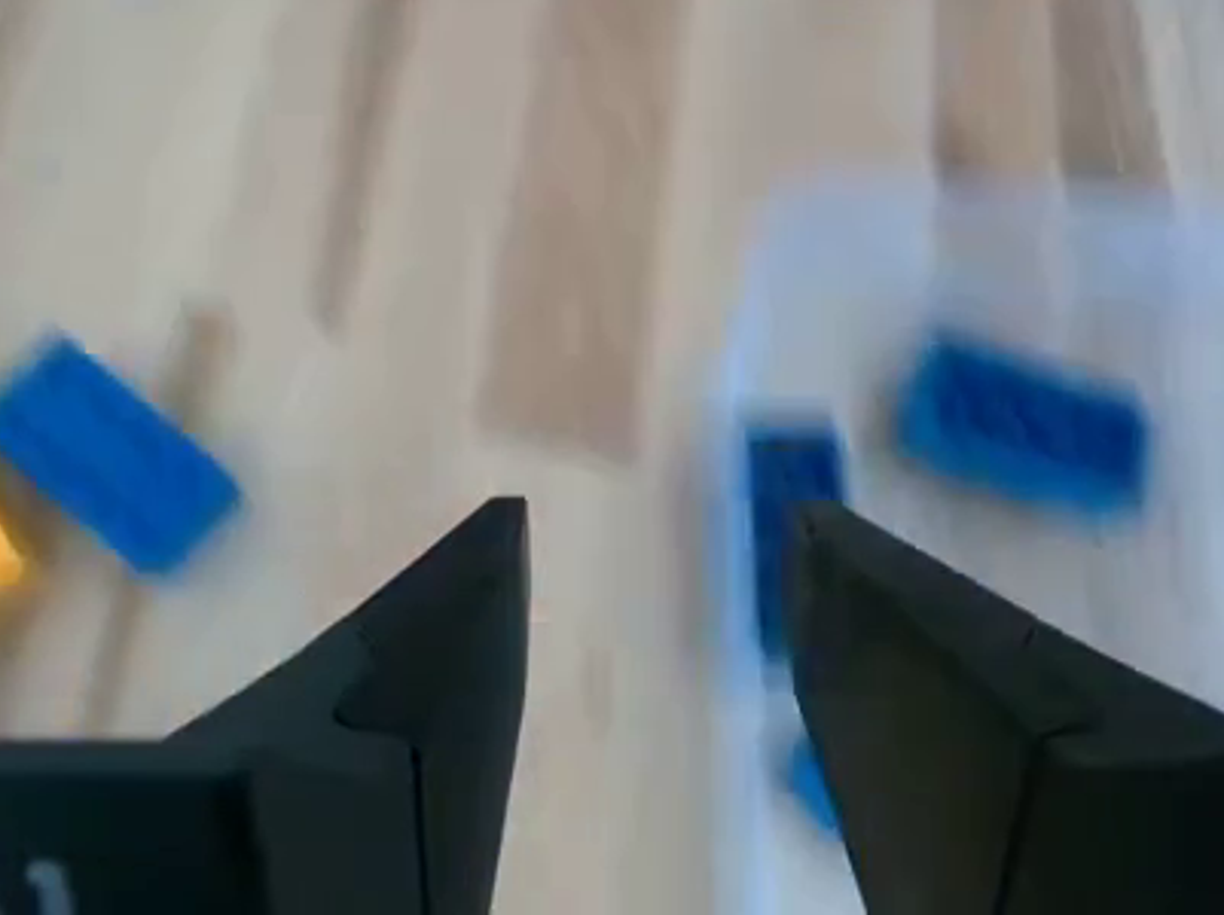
### How wide do my fingers need to spread to hold the blue block at (77, 431), in inches? Digits only.
1.3

### The blue block at (77, 431) length, in inches? Digits only.
2.5

### In this picture, how far from the camera is the blue block at (77, 431), in inches? Digits only.
9.7

